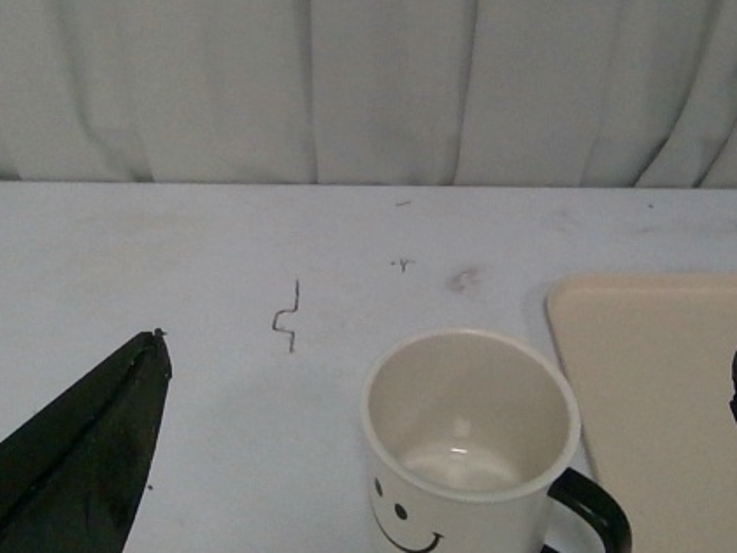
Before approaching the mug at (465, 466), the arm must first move forty-one millimetres to the right and two hundred fifty millimetres down.
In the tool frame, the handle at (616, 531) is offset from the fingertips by eighty-six millimetres to the right, one hundred eighty-six millimetres down and eighty-nine millimetres forward.
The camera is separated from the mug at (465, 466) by three hundred seventy-three millimetres.
